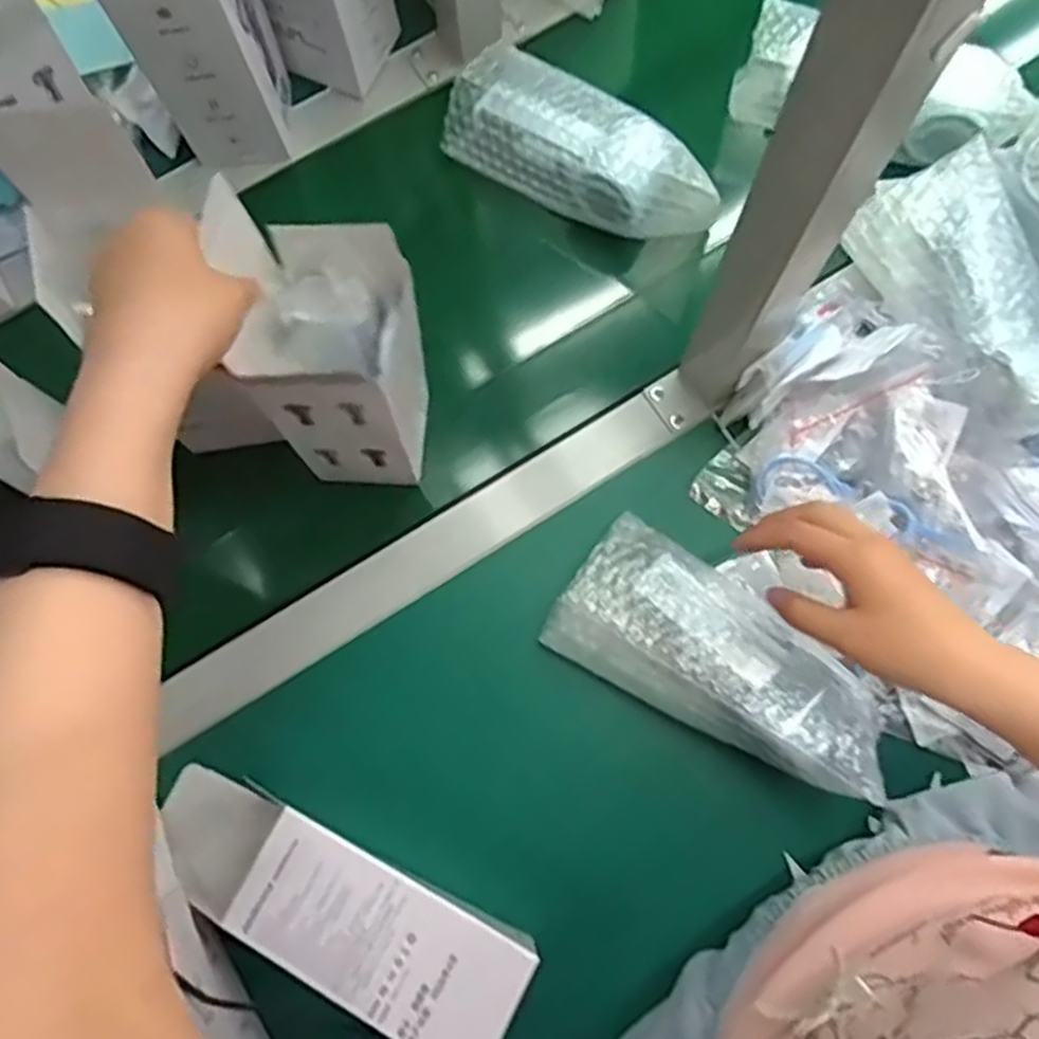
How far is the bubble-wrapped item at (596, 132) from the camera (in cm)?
59.6
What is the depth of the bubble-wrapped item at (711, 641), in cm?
50.5
